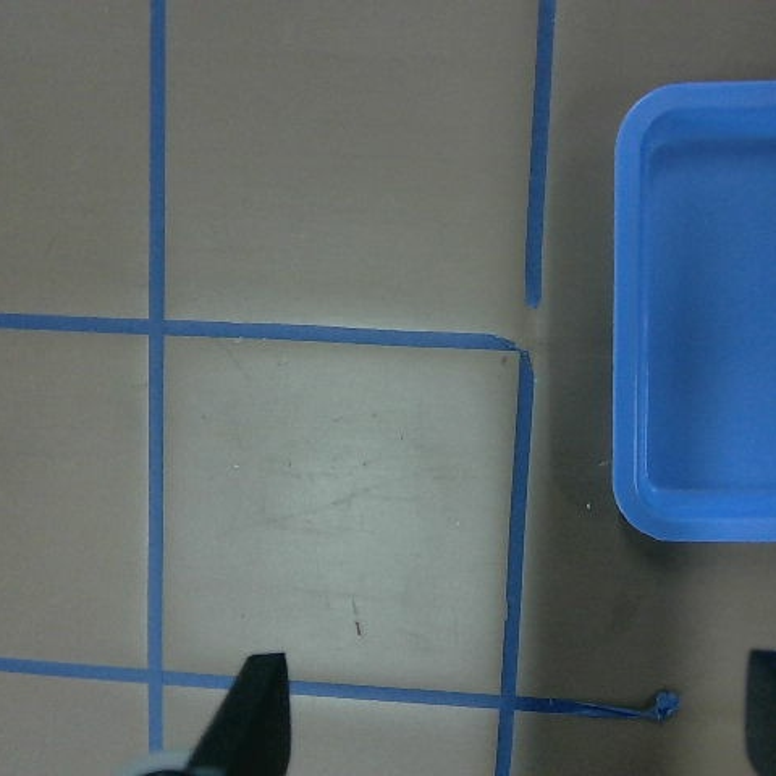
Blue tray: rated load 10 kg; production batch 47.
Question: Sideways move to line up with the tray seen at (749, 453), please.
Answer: Looks like 16.6 cm to the right.

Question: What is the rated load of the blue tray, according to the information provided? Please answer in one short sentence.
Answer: The rated load of the blue tray is 10 kg.

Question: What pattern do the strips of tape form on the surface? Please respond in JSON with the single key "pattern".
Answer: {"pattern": "grid"}

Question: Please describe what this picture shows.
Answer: The picture shows a top-down view of a greyish-brown surface marked with strips of blue tape, with part of a blue tray at the right and dark gripper fingers at the bottom edge.

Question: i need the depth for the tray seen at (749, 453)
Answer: The tray seen at (749, 453) sits about 47.3 cm away.

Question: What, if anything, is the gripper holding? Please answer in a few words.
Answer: It is holding nothing.

